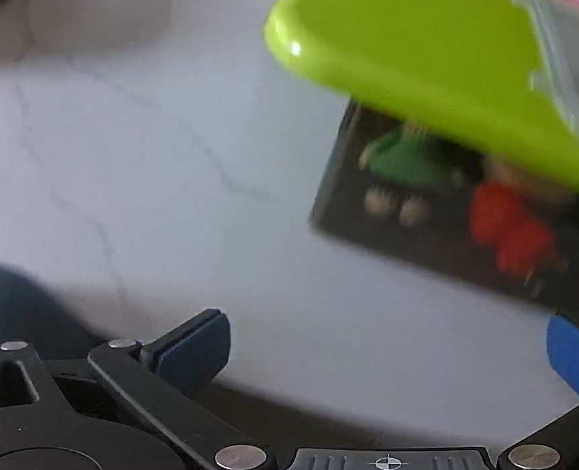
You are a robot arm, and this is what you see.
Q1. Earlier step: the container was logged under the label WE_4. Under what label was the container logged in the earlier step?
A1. The container was logged under the label WE_4.

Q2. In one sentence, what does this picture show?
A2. A blurry close view from a gripper over a pale, grey-veined surface, with a bright green object and a dark container holding green and red items.

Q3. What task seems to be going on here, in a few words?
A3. Moving a gripper near a container

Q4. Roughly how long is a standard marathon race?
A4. About 42 kilometres

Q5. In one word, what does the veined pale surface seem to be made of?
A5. Marble

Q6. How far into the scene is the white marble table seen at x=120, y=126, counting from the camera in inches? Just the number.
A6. 15.9

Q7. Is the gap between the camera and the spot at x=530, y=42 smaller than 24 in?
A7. Yes

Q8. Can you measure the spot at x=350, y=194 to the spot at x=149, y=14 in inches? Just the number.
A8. 14.1

